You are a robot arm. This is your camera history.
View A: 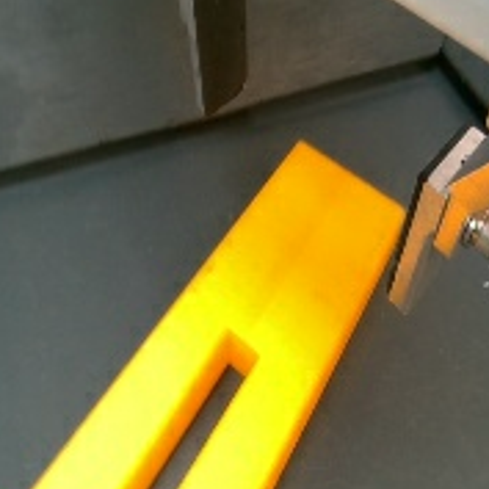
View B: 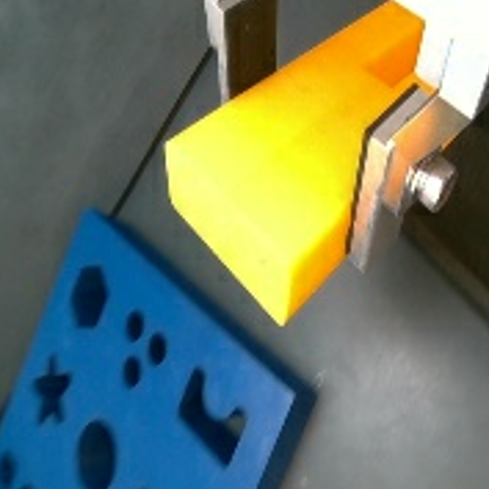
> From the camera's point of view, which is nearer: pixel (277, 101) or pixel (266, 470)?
Pixel (277, 101).
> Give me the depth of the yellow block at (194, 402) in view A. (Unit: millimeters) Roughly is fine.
Approx. 142 mm.
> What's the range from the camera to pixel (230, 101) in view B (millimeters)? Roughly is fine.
Approx. 161 mm.
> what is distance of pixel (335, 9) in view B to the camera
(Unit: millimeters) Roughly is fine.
Approx. 361 mm.
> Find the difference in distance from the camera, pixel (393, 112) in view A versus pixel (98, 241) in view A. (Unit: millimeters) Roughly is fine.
Approx. 44 mm.
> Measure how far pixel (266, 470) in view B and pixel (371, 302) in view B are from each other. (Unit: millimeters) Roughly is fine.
Approx. 116 mm.
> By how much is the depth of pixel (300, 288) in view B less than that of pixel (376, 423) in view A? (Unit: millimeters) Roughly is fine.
27 mm.
